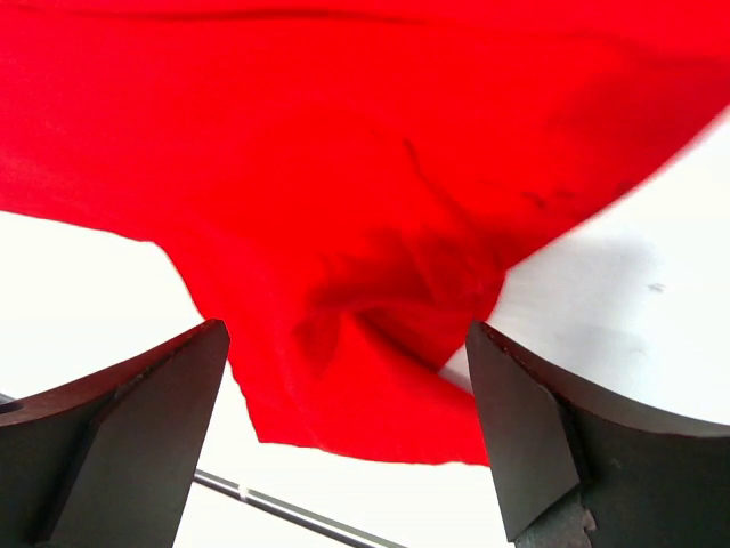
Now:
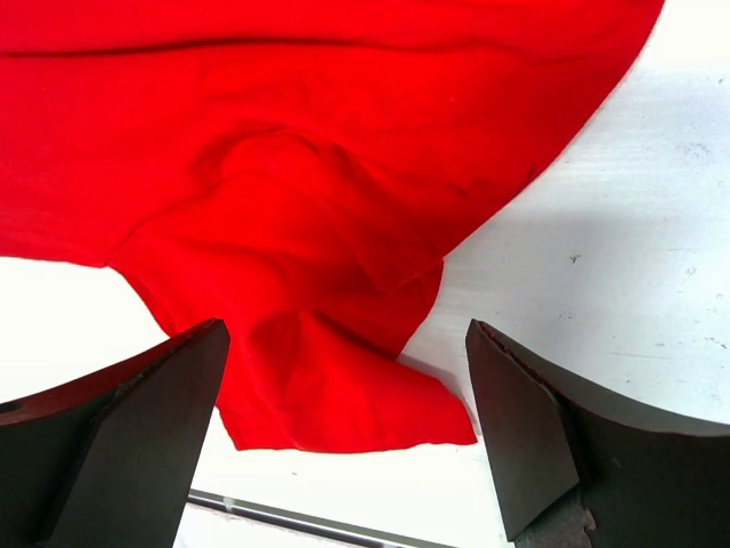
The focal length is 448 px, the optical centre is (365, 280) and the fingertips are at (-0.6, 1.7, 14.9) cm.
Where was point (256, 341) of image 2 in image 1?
[292, 337]
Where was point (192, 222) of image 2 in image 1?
[240, 206]
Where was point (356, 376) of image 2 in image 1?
[392, 384]
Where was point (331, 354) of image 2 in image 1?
[370, 358]
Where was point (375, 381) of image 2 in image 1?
[412, 392]
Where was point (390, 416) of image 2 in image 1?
[421, 429]
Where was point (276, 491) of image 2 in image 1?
[293, 487]
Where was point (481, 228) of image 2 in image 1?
[555, 244]
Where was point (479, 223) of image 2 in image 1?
[553, 237]
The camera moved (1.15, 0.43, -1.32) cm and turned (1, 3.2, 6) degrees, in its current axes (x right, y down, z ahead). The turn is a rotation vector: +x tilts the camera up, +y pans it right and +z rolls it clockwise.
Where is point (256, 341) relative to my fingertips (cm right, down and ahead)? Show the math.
Match in image 1: (292, 337)
Lens distortion: small
Corrected for the turn = (292, 337) rotated by (-1, -3.2, -6) degrees = (273, 354)
Shift in x = 273 - 256 = 17 px
Pixels from centre = 273 - 365 = -92 px
Depth = (focal length * move right - pixels from centre * move ahead) / shift = (448 * 1.15 - (-92) * (-1.32)) / 17 = (515.2 - 121.44) / 17 = 393.76 / 17 = 23.2 cm
Right of the camera = (x - centre x) * depth / focal length = (256 - 365) * 23.2 / 448 = -5.6 cm
Down from the camera = (y - centre y) * depth / focal length = (341 - 280) * 23.2 / 448 = 3.2 cm
Offset = (right, down, depth) - fingertips = (-5.6, 3.2, 23.2) - (-0.6, 1.7, 14.9) = (-5.0, 1.5, 8.3) cm
Would closing now pinch that exact spot? no
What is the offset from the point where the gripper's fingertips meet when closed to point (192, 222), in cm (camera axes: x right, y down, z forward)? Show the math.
Match in image 1: (240, 206)
Lens distortion: small
Corrected for the turn = (240, 206) rotated by (-1, -3.2, -6) degrees = (206, 228)
Shift in x = 206 - 192 = 14 px
Pixels from centre = 206 - 365 = -159 px
Depth = (focal length * move right - pixels from centre * move ahead) / shift = (448 * 1.15 - (-159) * (-1.32)) / 14 = (515.2 - 209.88) / 14 = 305.32 / 14 = 21.8 cm
Right of the camera = (x - centre x) * depth / focal length = (192 - 365) * 21.8 / 448 = -8.4 cm
Down from the camera = (y - centre y) * depth / focal length = (222 - 280) * 21.8 / 448 = -2.8 cm
Offset = (right, down, depth) - fingertips = (-8.4, -2.8, 21.8) - (-0.6, 1.7, 14.9) = (-7.8, -4.5, 6.9) cm
Would closing now pinch that exact spot? no
